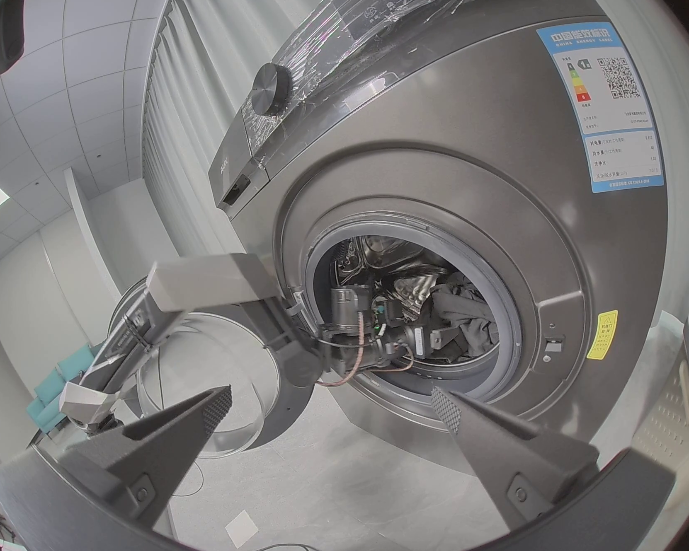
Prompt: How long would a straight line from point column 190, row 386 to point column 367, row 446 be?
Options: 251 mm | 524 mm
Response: 524 mm

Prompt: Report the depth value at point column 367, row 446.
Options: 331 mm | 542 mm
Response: 542 mm

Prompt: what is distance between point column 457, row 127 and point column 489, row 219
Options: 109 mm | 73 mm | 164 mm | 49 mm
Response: 73 mm

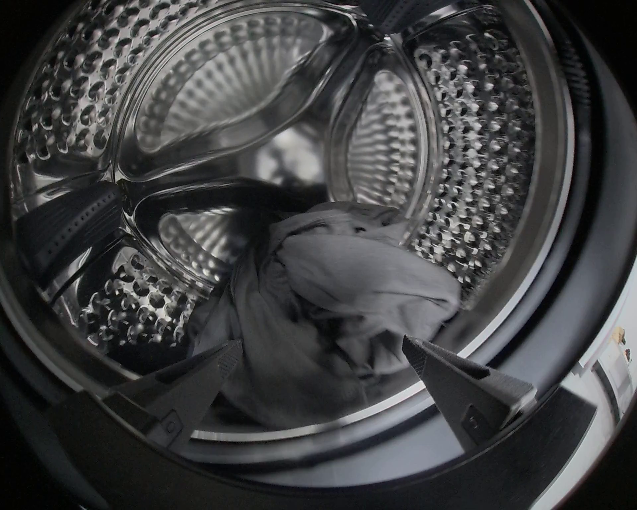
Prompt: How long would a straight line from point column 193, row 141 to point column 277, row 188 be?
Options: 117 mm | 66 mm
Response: 117 mm

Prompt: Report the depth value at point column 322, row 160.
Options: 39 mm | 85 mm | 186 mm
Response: 186 mm

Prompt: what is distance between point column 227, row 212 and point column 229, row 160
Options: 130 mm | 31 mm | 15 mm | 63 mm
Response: 63 mm

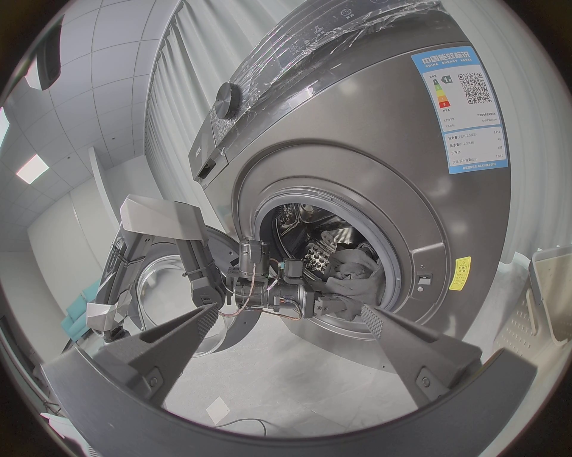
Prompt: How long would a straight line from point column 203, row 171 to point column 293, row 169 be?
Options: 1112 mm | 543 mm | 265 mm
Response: 265 mm

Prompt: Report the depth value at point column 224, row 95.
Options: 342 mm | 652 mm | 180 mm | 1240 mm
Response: 180 mm

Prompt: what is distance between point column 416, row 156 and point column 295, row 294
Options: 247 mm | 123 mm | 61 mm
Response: 247 mm

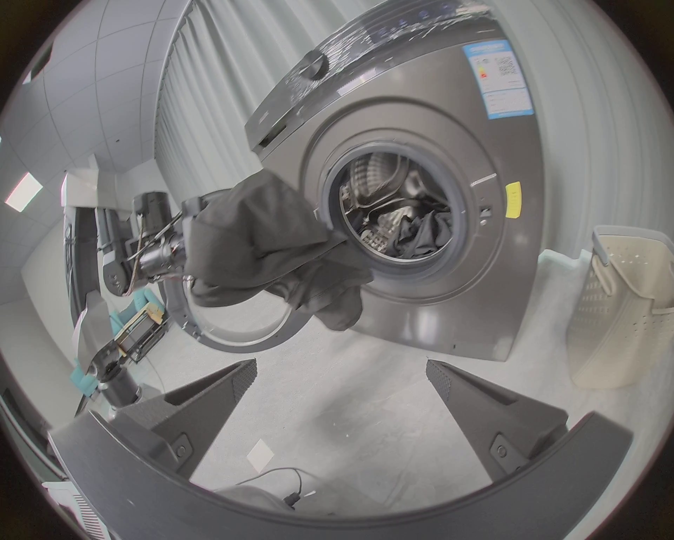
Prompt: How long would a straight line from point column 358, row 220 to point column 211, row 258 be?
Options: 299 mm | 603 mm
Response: 603 mm

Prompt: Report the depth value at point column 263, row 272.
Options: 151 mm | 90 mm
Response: 151 mm

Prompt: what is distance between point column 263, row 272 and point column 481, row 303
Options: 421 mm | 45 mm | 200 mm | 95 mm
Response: 421 mm

